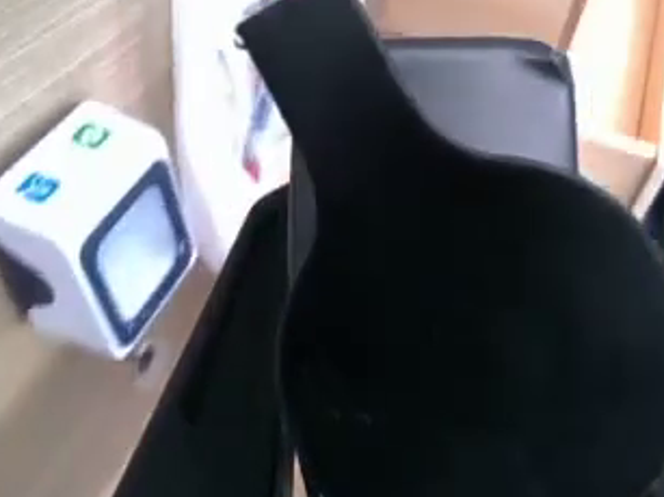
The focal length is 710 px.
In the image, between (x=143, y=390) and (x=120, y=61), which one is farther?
(x=143, y=390)

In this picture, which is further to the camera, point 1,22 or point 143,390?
point 143,390

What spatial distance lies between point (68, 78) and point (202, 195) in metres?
0.15

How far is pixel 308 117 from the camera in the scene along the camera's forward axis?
0.06m

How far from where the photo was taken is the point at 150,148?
1.267ft

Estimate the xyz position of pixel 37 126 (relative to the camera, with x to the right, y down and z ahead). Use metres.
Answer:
(-0.156, -0.065, 0.377)

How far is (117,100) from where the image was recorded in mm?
436

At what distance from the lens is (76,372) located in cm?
51.0

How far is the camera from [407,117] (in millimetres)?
60

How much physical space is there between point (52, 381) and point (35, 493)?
3.79 inches

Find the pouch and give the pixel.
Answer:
(492, 98)

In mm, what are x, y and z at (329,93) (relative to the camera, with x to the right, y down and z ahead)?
(0, -13, 61)

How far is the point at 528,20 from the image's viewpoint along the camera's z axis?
89.9 centimetres

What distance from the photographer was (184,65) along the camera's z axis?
0.45 meters

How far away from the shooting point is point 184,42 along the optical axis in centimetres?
44.6

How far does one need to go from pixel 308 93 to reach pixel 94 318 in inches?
14.02

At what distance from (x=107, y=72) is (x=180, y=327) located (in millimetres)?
303
